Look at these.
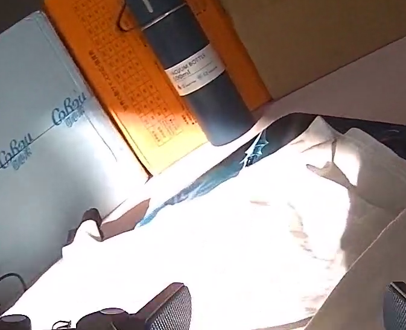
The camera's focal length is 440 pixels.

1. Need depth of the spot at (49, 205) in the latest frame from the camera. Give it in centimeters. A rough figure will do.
54
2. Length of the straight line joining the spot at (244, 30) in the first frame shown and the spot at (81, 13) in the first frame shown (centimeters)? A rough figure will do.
21
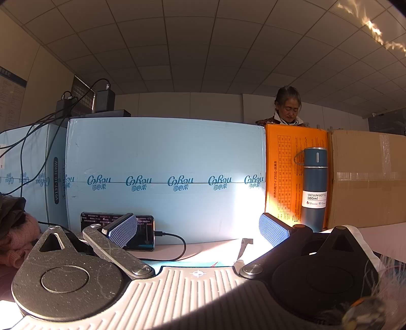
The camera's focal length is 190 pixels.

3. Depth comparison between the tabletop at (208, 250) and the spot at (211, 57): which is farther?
spot at (211, 57)
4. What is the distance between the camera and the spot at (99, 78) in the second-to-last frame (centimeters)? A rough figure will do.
55
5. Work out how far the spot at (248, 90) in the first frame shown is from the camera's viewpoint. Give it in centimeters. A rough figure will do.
58
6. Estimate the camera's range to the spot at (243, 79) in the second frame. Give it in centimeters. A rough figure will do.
321
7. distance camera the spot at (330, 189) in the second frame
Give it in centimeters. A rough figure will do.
41
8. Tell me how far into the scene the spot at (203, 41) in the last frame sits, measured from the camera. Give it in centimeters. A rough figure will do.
214
